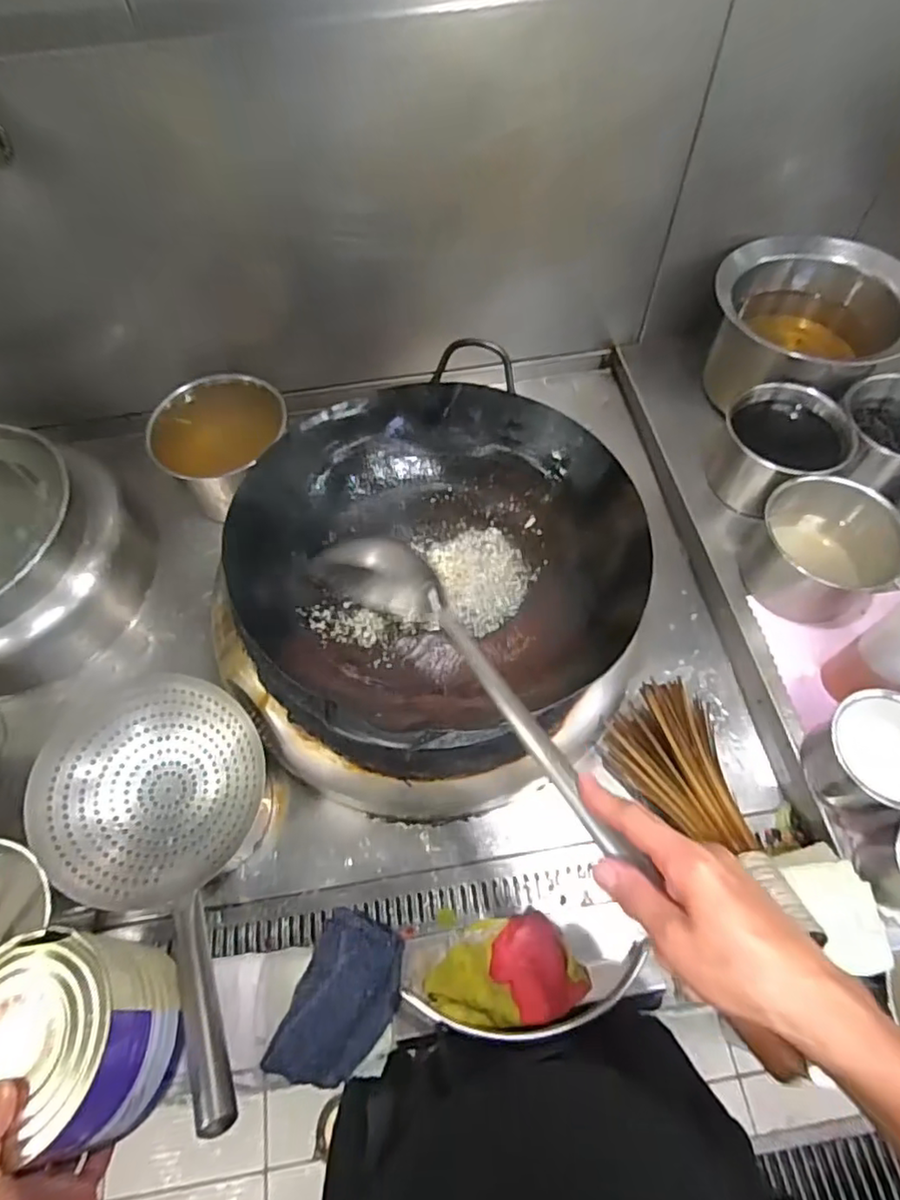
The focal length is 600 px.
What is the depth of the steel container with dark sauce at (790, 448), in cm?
81.9
